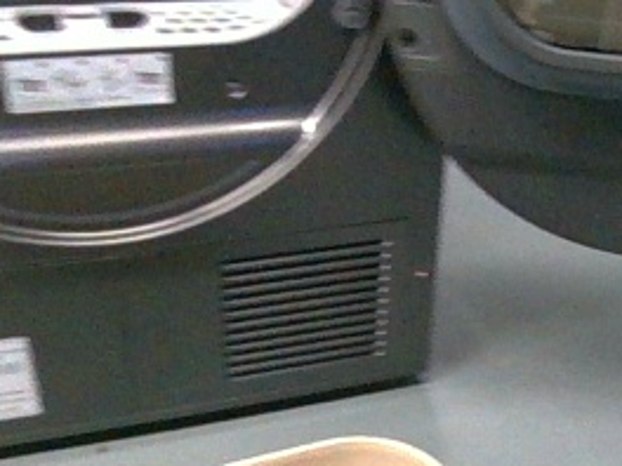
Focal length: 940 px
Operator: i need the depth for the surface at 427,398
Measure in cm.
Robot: about 100.0 centimetres
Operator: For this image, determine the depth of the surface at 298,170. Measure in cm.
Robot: about 87.7 centimetres
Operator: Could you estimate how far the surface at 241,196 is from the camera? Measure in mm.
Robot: about 877 millimetres
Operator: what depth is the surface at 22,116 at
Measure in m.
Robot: about 0.819 metres
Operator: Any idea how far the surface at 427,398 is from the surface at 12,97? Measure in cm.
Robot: about 50.2 centimetres
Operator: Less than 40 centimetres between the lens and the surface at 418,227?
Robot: no
